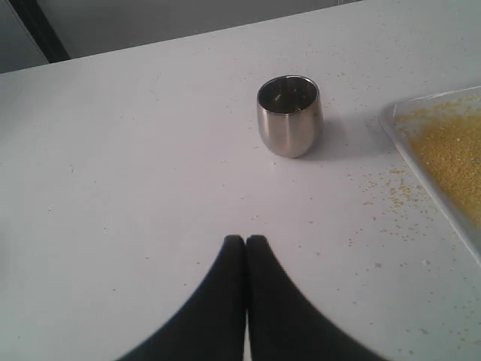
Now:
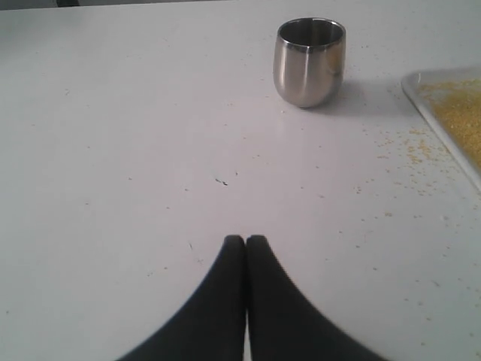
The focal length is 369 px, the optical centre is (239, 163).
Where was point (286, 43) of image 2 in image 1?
[266, 110]
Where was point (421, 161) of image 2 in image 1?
[402, 203]
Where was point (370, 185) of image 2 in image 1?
[360, 235]
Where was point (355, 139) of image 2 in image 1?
[341, 186]
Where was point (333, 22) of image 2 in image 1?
[307, 79]
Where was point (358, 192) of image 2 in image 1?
[349, 244]
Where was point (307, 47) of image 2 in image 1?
[286, 115]
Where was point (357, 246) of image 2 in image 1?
[354, 302]
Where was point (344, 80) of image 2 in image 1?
[325, 119]
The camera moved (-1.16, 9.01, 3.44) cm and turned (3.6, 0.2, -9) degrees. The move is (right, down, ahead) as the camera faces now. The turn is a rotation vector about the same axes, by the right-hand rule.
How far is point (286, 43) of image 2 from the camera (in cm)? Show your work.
In image 1: (266, 110)
Lens distortion: small
Without the rotation = (266, 110) rotated by (-3.6, -0.2, 9) degrees = (271, 138)
Parallax in y = 138 − 43 = 95 px
Pixels from centre = 138 − 163 = -25 px
Depth = (focal length × move down − pixels from centre × move ahead) / parallax = (369 × 9.01 − (-25) × 3.44) / 95 = (3324.69 − (-86)) / 95 = 3410.69 / 95 = 35.9 cm
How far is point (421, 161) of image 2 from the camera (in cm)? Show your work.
In image 1: (402, 203)
Lens distortion: small
Without the rotation = (402, 203) rotated by (-3.6, -0.2, 9) degrees = (392, 252)
Parallax in y = 252 − 161 = 91 px
Pixels from centre = 252 − 163 = 89 px
Depth = (focal length × move down − pixels from centre × move ahead) / parallax = (369 × 9.01 − 89 × 3.44) / 91 = (3324.69 − 306.16) / 91 = 3018.53 / 91 = 33.2 cm
